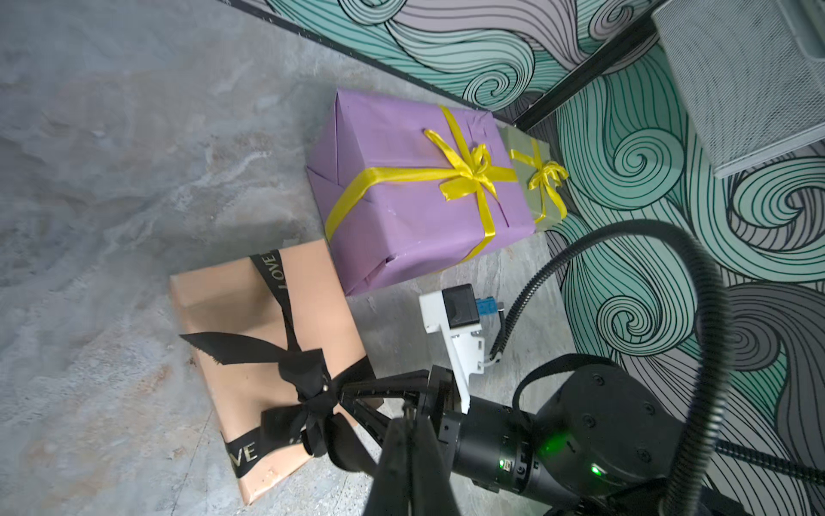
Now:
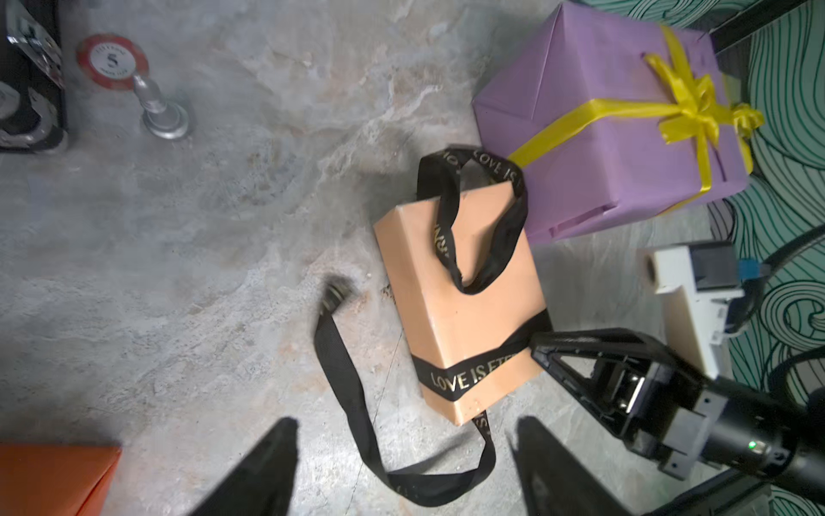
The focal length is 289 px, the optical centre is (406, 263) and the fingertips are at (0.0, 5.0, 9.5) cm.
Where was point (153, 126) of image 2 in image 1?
out of view
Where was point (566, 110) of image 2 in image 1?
[353, 177]
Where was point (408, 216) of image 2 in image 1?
[184, 284]
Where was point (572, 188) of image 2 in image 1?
[367, 244]
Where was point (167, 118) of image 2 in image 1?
out of view
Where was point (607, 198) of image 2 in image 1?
[387, 252]
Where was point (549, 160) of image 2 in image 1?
[349, 220]
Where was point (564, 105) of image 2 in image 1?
[352, 172]
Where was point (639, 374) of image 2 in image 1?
[414, 406]
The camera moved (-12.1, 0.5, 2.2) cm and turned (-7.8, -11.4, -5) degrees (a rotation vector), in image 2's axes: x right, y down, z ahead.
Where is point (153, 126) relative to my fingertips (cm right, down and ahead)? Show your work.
In image 1: out of view, so can't triangulate
Depth ≈ 20.9 cm
Right of the camera ≈ -18.4 cm
Down from the camera ≈ -9.3 cm
From the fingertips = (right, down, depth) − fingertips = (-18.4, -9.3, 20.9) − (0.0, 5.0, 9.5) = (-18.4, -14.3, 11.4) cm
Between the fingers? no
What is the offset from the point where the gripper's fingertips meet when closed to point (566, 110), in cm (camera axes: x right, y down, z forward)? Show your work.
In image 1: (353, 177)
Lens distortion: small
Corrected for the turn = (353, 177) rotated by (7.8, 11.4, 5) degrees = (420, 132)
Disparity in x = 420 − 566 = -146 px
Pixels from centre = 420 − 406 = 14 px
Depth = (focal length × move right − pixels from centre × move ahead) / disparity = (289 × (-12.1) − 14 × 2.2) / (-146) = (-3496.9 − 30.8) / (-146) = -3527.7 / (-146) = 24.2 cm
Right of the camera ≈ 13.5 cm
Down from the camera ≈ -12.0 cm
From the fingertips = (right, down, depth) − fingertips = (13.5, -12.0, 24.2) − (0.0, 5.0, 9.5) = (13.5, -17.0, 14.7) cm
Between the fingers? no
